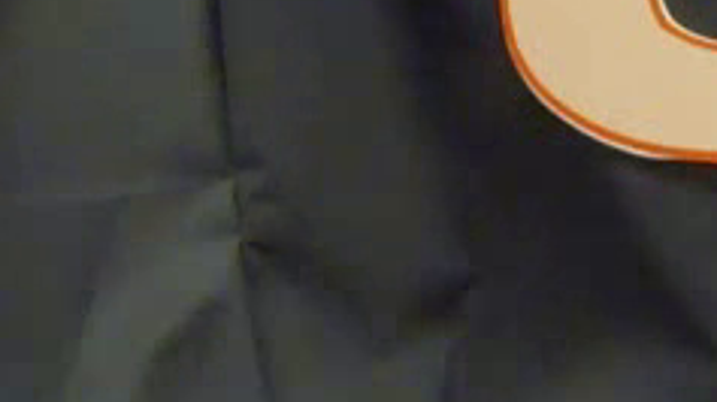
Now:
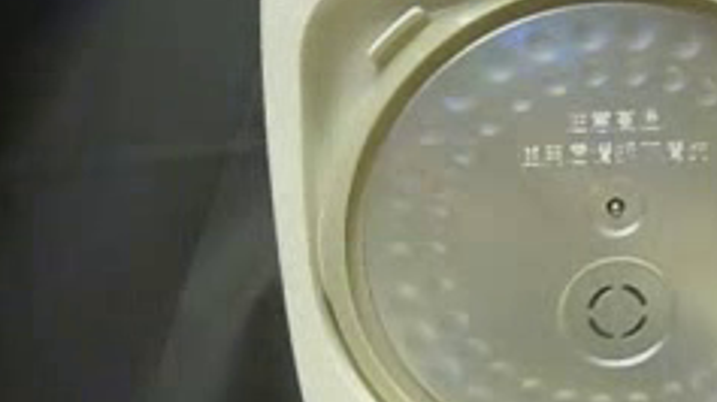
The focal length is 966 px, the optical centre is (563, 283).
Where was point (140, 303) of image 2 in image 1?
[38, 355]
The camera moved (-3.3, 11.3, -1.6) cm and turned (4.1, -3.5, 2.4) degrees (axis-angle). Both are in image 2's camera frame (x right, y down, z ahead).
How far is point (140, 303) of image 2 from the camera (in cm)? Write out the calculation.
Same point in image 1: (38, 355)
Lens distortion: too large to triangulate
Depth by eye ≈ 72.5 cm
